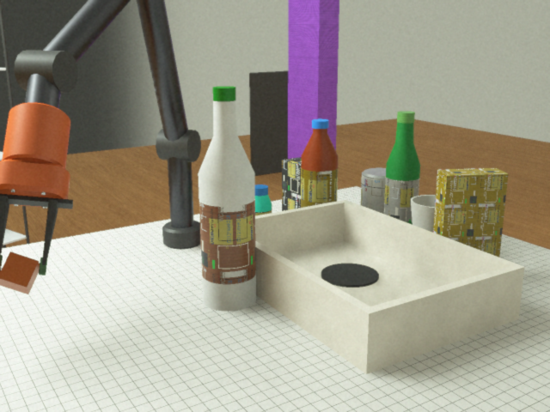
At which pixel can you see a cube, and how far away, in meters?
(19,273), 0.712 meters

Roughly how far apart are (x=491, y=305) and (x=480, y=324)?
0.092 feet

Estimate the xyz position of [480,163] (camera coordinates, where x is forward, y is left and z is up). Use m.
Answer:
(4.849, -1.589, 0.328)

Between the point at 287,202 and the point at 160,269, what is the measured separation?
1.056ft

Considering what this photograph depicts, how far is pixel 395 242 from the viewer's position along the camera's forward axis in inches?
39.74

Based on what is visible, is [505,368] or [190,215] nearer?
[505,368]

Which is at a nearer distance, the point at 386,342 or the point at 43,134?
the point at 386,342

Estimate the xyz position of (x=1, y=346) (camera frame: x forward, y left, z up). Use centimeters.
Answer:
(77.2, 33.7, -17.3)

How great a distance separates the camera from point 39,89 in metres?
0.801

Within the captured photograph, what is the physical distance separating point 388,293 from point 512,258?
0.276 metres

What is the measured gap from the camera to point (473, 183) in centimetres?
91.8

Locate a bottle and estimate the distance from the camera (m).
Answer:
[319,167], 1.111 m

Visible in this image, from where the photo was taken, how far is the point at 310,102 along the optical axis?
2.430 metres

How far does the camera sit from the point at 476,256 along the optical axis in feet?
2.848

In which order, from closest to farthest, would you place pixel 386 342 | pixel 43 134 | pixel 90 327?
pixel 386 342 < pixel 43 134 < pixel 90 327

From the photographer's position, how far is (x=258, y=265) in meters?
0.895

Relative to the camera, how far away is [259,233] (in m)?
1.034

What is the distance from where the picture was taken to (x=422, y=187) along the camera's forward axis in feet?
13.617

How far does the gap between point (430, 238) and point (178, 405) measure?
0.468 meters
